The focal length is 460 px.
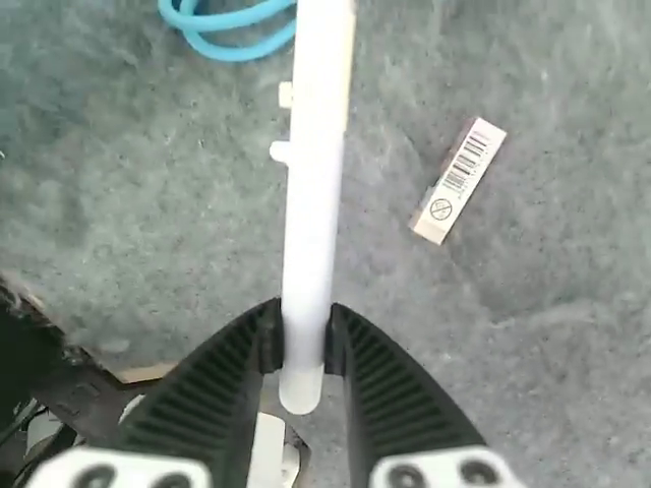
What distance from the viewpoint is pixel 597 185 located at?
0.23 metres

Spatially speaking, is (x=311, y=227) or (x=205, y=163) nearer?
(x=311, y=227)

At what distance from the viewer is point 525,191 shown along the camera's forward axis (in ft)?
0.75

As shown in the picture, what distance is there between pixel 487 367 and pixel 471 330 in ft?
0.08

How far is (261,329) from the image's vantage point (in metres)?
0.11

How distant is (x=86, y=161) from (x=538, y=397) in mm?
267

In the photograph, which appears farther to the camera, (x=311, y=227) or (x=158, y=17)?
(x=158, y=17)

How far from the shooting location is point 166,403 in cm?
8.5

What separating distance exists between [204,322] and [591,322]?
0.21 m

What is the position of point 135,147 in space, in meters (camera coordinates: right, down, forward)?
(-0.092, -0.044, 0.212)

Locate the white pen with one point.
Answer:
[310, 183]

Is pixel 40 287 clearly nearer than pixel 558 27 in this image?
No

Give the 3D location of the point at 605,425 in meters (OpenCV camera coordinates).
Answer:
(0.160, 0.107, 0.272)

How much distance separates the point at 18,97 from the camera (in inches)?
7.95

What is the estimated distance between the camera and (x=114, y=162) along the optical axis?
0.699 feet

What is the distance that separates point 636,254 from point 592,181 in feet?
0.16

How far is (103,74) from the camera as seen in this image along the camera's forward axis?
201mm

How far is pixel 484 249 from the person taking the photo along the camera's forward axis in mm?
235
